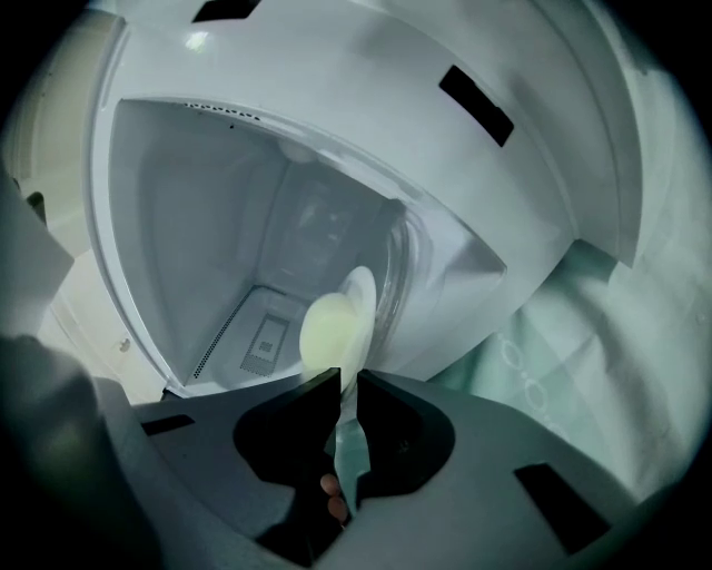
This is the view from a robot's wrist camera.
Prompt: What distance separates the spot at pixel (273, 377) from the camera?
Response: about 0.246 m

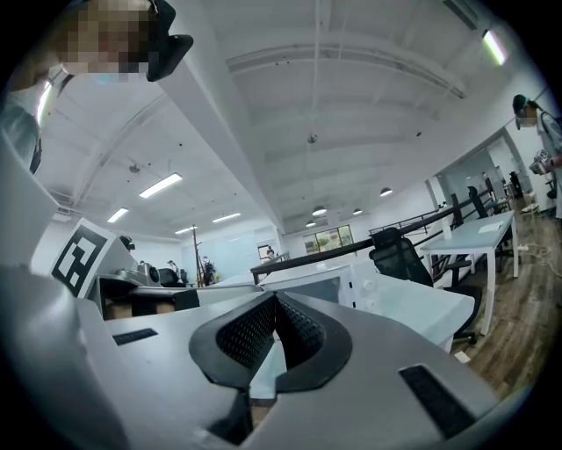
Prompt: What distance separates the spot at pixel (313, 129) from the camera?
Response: about 2.689 m

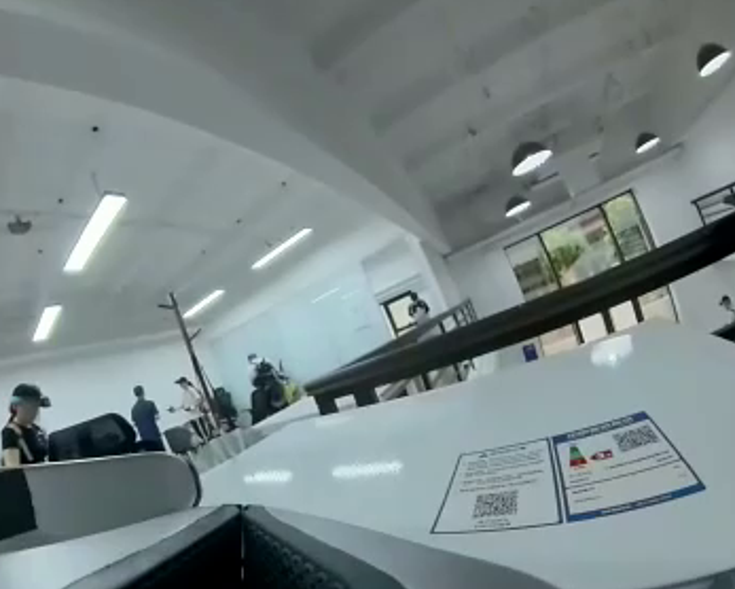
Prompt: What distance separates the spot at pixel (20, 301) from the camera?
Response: about 2.736 m

